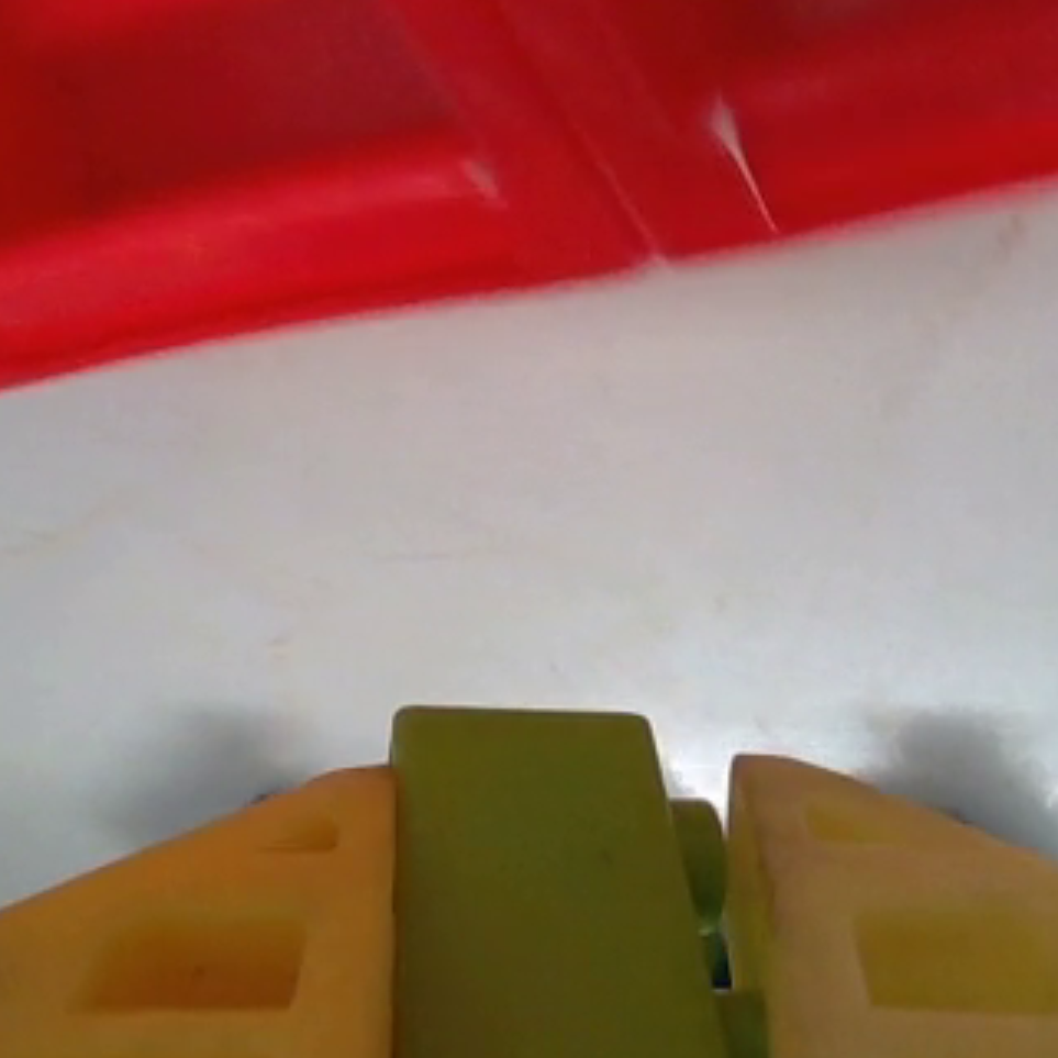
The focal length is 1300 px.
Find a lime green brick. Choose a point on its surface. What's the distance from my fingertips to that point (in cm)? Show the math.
Where the fingertips would meet: at (575, 835), depth ≈ 9.4 cm
Lime green brick: at (558, 1033), depth ≈ 6.9 cm
Forward = object depth - fingertip depth = 6.9 - 9.4 = -2.5 cm
Right of the fingertips ≈ -0.1 cm
Down from the fingertips ≈ 0.2 cm
Straight-line distance = sqrt(forward^2 + right^2 + down^2) = sqrt((-2.5)^2 + (-0.1)^2 + 0.2^2) = 2.5 cm
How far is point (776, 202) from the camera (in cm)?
15.4
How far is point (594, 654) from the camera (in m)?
0.216
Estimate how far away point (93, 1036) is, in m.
0.059
